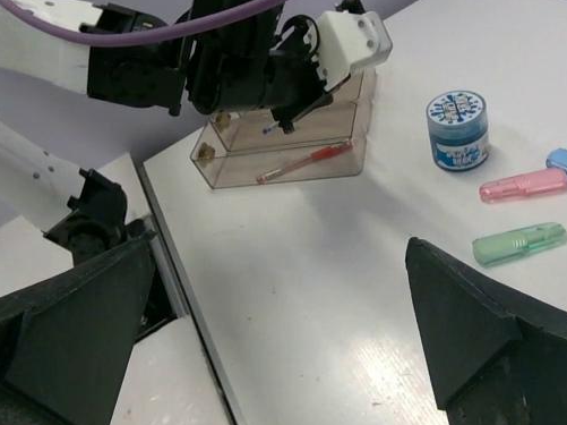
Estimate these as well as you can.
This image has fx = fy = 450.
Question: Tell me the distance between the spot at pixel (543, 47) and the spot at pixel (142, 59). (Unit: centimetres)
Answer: 55 centimeters.

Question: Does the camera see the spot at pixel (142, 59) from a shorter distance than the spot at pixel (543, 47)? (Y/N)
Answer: Y.

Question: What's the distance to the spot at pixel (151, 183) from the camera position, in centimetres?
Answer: 72 centimeters.

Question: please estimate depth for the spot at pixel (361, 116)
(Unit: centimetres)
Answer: 59 centimeters.

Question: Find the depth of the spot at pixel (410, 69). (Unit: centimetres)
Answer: 67 centimeters.

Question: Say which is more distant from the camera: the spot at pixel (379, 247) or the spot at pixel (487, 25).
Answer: The spot at pixel (487, 25).

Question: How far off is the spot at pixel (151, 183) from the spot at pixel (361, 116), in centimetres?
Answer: 36 centimeters.

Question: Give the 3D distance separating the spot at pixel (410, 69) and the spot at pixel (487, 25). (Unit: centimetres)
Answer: 15 centimeters.

